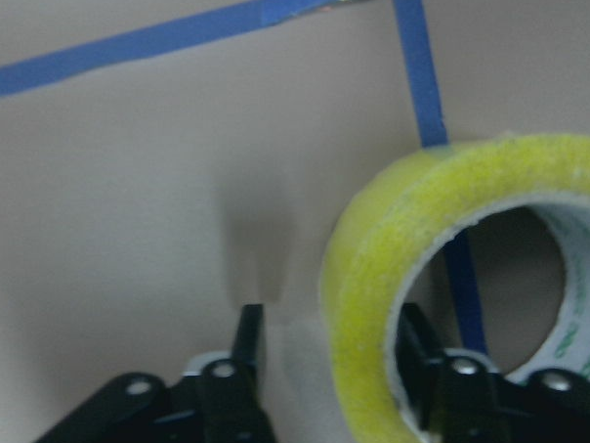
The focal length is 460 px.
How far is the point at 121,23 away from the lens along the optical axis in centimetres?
15.5

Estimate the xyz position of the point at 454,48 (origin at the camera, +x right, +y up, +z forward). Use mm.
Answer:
(56, 60, 159)

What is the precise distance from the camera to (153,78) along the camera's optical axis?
15.8 centimetres

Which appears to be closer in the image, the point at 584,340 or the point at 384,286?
the point at 384,286

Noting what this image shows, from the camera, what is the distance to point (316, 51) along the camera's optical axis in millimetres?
158

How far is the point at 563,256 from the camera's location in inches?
6.71

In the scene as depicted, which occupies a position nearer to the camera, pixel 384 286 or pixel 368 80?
pixel 384 286

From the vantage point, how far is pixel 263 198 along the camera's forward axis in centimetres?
16.6

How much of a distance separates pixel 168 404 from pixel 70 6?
0.133 m

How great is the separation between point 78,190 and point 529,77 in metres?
0.165

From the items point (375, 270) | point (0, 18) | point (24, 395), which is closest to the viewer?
point (375, 270)

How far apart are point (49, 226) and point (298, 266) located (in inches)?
3.61

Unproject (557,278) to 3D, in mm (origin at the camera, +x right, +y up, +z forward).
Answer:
(99, -21, 172)

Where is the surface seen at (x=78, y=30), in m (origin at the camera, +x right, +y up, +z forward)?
(-0.074, 0.065, 0.155)

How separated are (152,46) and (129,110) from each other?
0.077 ft

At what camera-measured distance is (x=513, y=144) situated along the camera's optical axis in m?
0.116

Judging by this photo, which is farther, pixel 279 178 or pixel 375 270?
pixel 279 178

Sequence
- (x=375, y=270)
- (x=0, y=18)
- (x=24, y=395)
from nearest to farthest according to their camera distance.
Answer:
(x=375, y=270) → (x=0, y=18) → (x=24, y=395)

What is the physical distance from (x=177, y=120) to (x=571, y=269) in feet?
0.506

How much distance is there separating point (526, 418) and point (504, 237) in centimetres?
8.3

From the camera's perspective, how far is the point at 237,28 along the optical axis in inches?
6.15

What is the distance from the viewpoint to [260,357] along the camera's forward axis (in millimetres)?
136

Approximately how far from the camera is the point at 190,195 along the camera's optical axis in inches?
6.50
